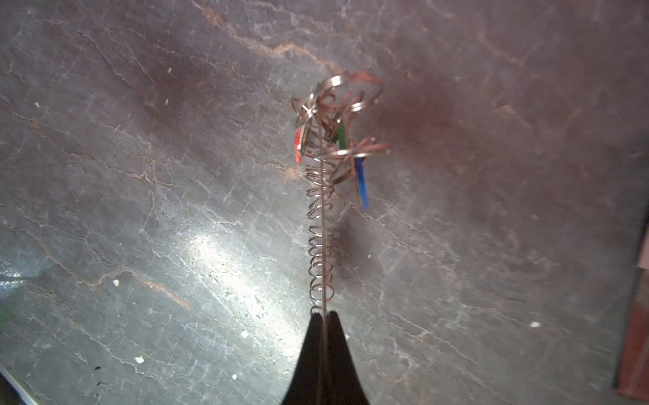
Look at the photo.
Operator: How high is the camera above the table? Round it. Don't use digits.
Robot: eight inches
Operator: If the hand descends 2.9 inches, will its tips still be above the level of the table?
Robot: yes
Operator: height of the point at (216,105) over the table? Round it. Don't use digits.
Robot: zero inches
